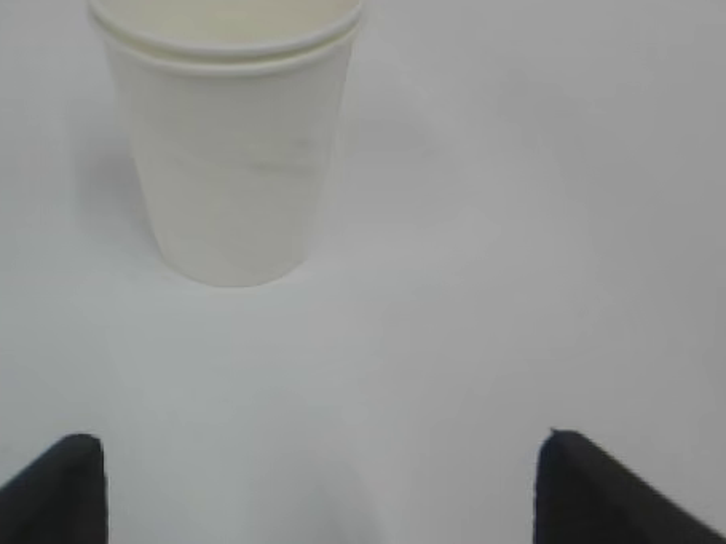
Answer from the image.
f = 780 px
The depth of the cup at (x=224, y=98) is 19.3 centimeters.
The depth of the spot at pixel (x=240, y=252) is 23.8 centimeters.
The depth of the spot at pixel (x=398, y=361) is 23.3 centimeters.
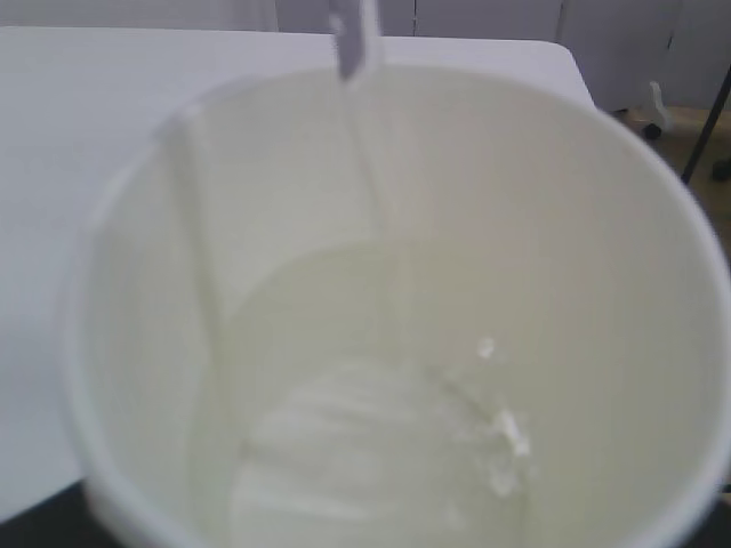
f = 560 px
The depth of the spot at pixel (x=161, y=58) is 52.5 centimeters.
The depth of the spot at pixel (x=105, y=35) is 56.7 centimeters.
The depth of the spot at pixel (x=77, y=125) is 43.0 centimeters.
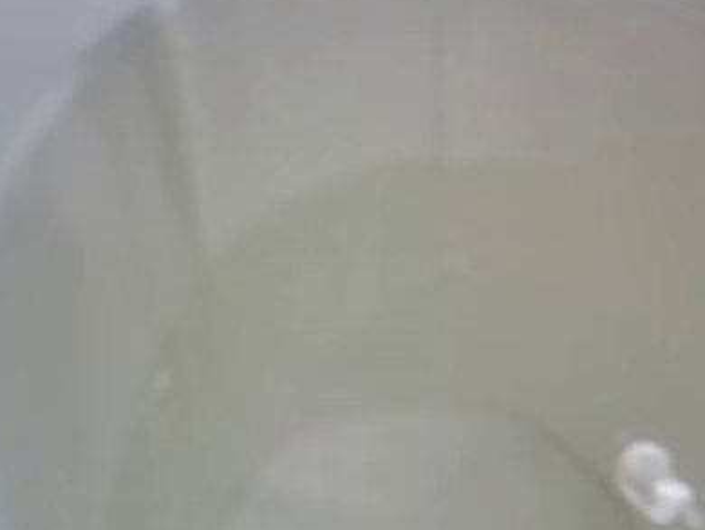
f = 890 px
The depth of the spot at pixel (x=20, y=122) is 38.7 centimeters.
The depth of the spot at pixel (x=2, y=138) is 37.8 centimeters.
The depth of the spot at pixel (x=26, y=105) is 39.7 centimeters.
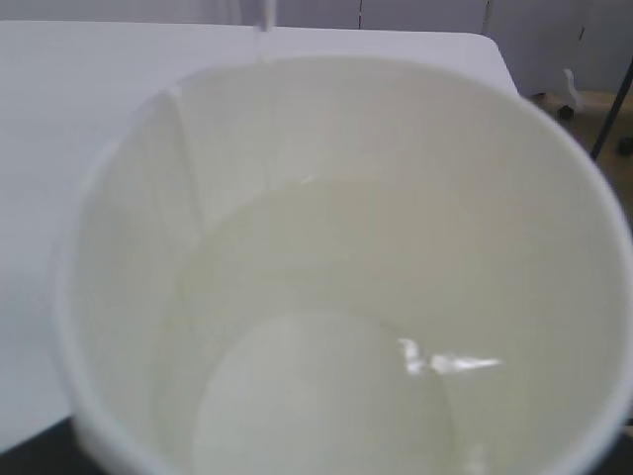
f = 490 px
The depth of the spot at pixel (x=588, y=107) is 188.6 centimeters.
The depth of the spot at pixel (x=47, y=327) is 25.3 centimeters.
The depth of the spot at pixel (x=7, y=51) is 51.8 centimeters.
